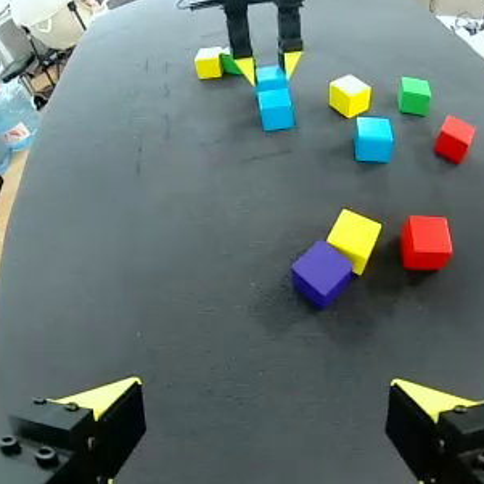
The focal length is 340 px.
Taking the red cube seen at 426,242 as the fixed target, in which direction, right or left, must the purple cube seen at 322,270 travel within the frame?
Answer: Right
Which vertical direction in the frame gets the purple cube seen at 322,270 over to the blue cube seen at 375,140?
Answer: Up
The blue cube seen at 375,140 stays where it is. Does the yellow cube seen at 354,233 need to move up or down in the image to get there?
Answer: Up
